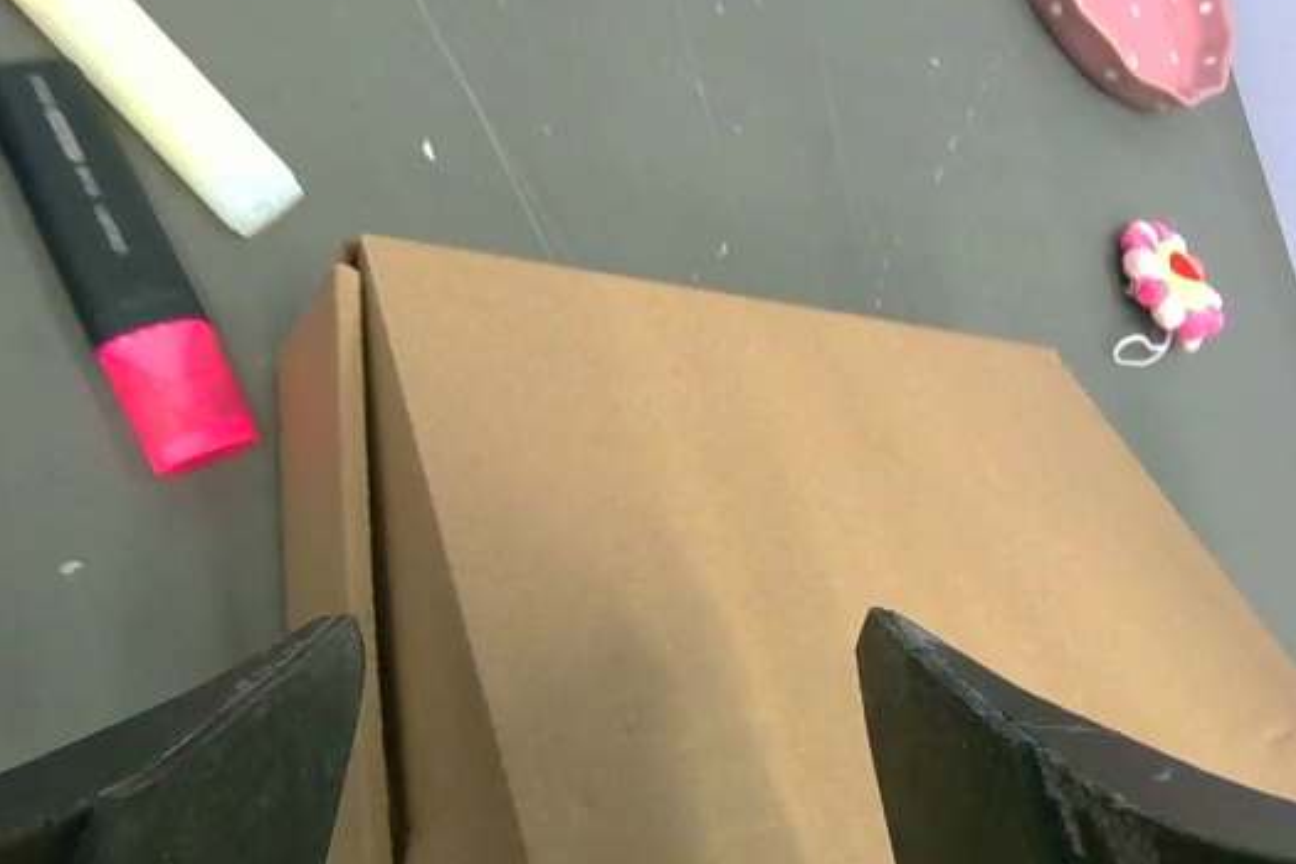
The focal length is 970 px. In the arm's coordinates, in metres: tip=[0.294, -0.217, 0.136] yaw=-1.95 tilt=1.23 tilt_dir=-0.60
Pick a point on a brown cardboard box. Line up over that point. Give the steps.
Brown cardboard box: at (613, 509)
Where the gripper would land: (534, 657)
Gap right in the picture: about 0.023 m
Gap up in the picture: about 0.033 m
Picture right, in the arm's axes = (cos(yaw), sin(yaw)) = (cos(-1.95), sin(-1.95)) = (-0.370, -0.929)
Picture up, in the arm's axes = (-sin(yaw), cos(yaw)) = (0.929, -0.370)
Move = gap right * picture right + gap up * picture up = 0.023 * (-0.370, -0.929) + 0.033 * (0.929, -0.370) = (0.022, -0.034) m
Goal = tip + move = (0.294, -0.217) + (0.022, -0.034) = (0.316, -0.251) m
Distance to move = sqrt(0.022^2 + (-0.034)^2) = 0.040 m
Lined up to begin with (within 0.02 m)? 0.040 >= 0.02, so no
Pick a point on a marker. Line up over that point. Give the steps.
Marker: at (139, 312)
Where the gripper would land: (534, 657)
Gap right in the picture: about -0.066 m
Gap up in the picture: about 0.086 m
Picture right, in the arm's axes = (cos(yaw), sin(yaw)) = (cos(-1.95), sin(-1.95)) = (-0.370, -0.929)
Picture up, in the arm's axes = (-sin(yaw), cos(yaw)) = (0.929, -0.370)
Move = gap right * picture right + gap up * picture up = -0.066 * (-0.370, -0.929) + 0.086 * (0.929, -0.370) = (0.104, 0.029) m
Goal = tip + move = (0.294, -0.217) + (0.104, 0.029) = (0.398, -0.188) m
Distance to move = sqrt(0.104^2 + 0.029^2) = 0.108 m
Lined up to begin with (within 0.02 m)? 0.108 >= 0.02, so no
